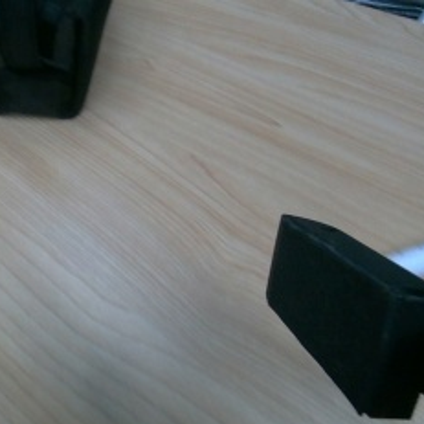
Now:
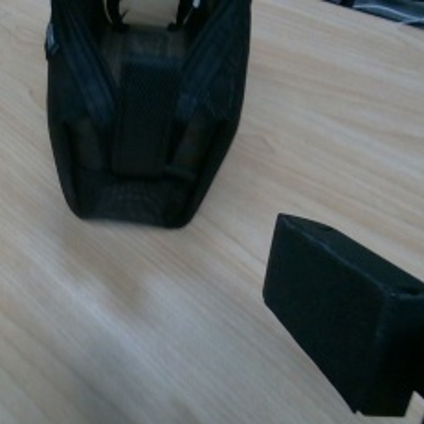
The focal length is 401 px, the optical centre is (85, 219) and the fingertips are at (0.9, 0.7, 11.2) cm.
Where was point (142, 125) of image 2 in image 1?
[20, 23]
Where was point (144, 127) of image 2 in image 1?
[22, 24]
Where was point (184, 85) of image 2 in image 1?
out of view
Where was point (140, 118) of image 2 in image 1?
[18, 17]
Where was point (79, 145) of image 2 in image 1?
out of view
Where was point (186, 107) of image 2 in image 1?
[54, 12]
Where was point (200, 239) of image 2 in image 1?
[86, 125]
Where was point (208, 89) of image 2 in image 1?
out of view
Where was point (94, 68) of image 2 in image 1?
out of view
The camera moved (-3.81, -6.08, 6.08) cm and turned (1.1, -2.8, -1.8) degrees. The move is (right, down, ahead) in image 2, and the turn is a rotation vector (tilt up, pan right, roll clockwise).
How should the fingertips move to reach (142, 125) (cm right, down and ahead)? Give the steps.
Match in image 1: (20, 23)
Lens distortion: small
With the camera's turn undone = (20, 23) rotated by (-1.1, 2.8, 1.8) degrees = (46, 32)
Parallax in x = 46 − 142 = -96 px
Pixels from centre = 46 − 85 = -39 px
Depth = (focal length × move right − pixels from centre × move ahead) / parallax = (401 × (-3.81) − (-39) × 6.08) / (-96) = (-1527.81 − (-237.12)) / (-96) = -1290.69 / (-96) = 13.4 cm
Right of the camera = (x − centre x) × depth / focal length = (142 − 85) × 13.4 / 401 = 1.9 cm
Down from the camera = (y − centre y) × depth / focal length = (125 − 219) × 13.4 / 401 = -3.1 cm
From the fingertips = (right, down, depth) − fingertips = (1.9, -3.1, 13.4) − (0.9, 0.7, 11.2) = (1.0, -3.8, 2.2) cm
Is that point where the fingertips would close? no
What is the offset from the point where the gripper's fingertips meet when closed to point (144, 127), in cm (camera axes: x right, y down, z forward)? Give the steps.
Match in image 1: (22, 24)
Lens distortion: small
With the camera's turn undone = (22, 24) rotated by (-1.1, 2.8, 1.8) degrees = (48, 33)
Parallax in x = 48 − 144 = -96 px
Pixels from centre = 48 − 85 = -37 px
Depth = (focal length × move right − pixels from centre × move ahead) / parallax = (401 × (-3.81) − (-37) × 6.08) / (-96) = (-1527.81 − (-224.96)) / (-96) = -1302.85 / (-96) = 13.6 cm
Right of the camera = (x − centre x) × depth / focal length = (144 − 85) × 13.6 / 401 = 2.0 cm
Down from the camera = (y − centre y) × depth / focal length = (127 − 219) × 13.6 / 401 = -3.1 cm
From the fingertips = (right, down, depth) − fingertips = (2.0, -3.1, 13.6) − (0.9, 0.7, 11.2) = (1.1, -3.8, 2.4) cm
Is that point where the fingertips would close? no
